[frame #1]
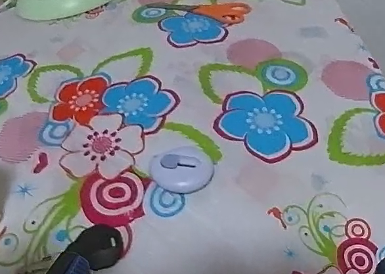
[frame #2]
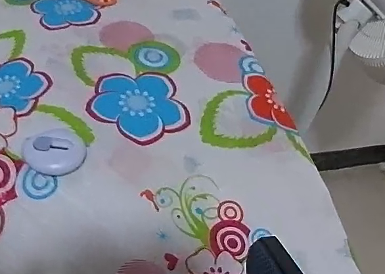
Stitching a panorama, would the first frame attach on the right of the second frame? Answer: no
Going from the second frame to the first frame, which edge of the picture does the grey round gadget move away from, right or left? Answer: left
